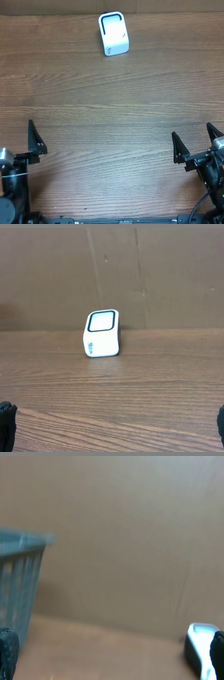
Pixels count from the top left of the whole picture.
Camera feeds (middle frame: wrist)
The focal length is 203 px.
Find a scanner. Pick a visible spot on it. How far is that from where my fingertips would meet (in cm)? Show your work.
Where the fingertips would meet: pixel (121, 413), depth ~ 9.5 cm
Scanner: pixel (101, 334), depth ~ 50.8 cm
Forward = object depth - fingertip depth = 50.8 - 9.5 = 41.3 cm
Right of the fingertips ~ -5.2 cm
Down from the fingertips ~ -4.6 cm
Total distance = sqrt(forward**2 + right**2 + down**2) = sqrt(41.3**2 + (-5.2)**2 + (-4.6)**2) = 41.9 cm
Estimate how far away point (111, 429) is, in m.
0.313
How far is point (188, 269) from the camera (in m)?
0.541
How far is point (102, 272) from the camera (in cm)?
61.8
